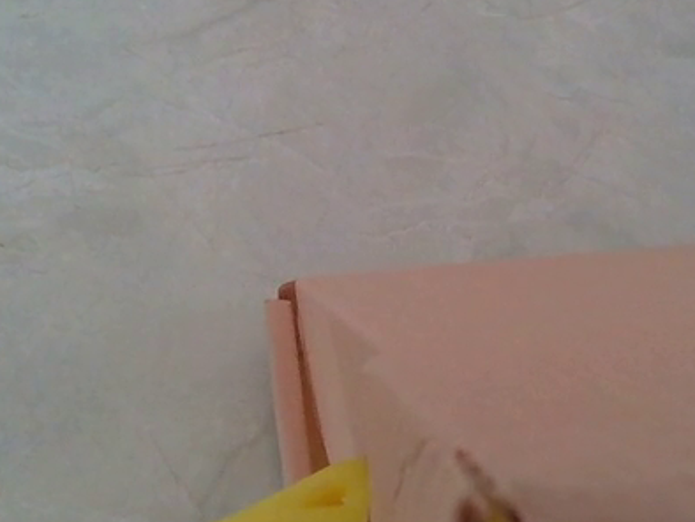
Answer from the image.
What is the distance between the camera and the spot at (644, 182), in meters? 0.242 meters.
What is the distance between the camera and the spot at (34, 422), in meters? 0.185 meters.
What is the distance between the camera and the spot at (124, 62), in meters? 0.235 meters.
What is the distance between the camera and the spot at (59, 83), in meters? 0.229 meters.
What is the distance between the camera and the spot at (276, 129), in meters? 0.232 meters.
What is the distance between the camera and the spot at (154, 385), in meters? 0.192 meters.
